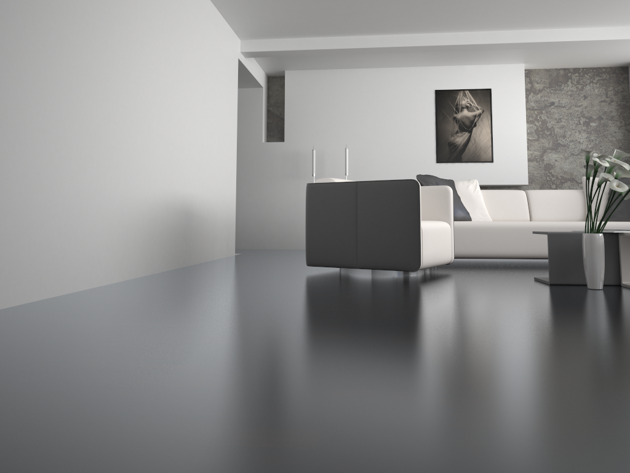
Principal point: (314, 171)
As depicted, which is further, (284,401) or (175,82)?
(175,82)

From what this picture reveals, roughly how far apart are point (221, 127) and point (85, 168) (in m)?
2.67

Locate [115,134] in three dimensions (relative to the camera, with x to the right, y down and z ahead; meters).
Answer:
(-1.22, -0.22, 3.31)

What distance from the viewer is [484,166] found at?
7221 millimetres

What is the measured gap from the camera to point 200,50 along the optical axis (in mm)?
4924

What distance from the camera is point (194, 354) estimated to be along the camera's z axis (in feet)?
4.99

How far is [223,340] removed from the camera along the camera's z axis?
1697mm

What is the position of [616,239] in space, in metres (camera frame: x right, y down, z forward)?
(1.81, 0.41, 3.24)

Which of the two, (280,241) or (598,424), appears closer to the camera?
(598,424)

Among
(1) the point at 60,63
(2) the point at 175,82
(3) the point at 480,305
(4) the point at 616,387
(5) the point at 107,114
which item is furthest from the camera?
(2) the point at 175,82

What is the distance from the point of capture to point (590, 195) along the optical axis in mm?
3021

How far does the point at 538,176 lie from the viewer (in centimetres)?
740

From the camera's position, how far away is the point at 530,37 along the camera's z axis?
6.00 metres

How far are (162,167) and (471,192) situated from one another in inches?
118

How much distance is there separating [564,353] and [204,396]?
102cm

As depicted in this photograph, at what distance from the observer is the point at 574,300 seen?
2592 millimetres

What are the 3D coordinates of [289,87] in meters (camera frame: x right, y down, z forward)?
(-0.36, -1.18, 7.63)

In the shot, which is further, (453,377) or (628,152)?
(628,152)

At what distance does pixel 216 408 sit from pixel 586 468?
0.66 m

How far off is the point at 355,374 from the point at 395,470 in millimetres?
512

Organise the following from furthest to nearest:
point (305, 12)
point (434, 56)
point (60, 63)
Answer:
point (434, 56)
point (305, 12)
point (60, 63)

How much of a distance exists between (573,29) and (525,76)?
1.61 m

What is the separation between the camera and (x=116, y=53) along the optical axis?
3.33 m
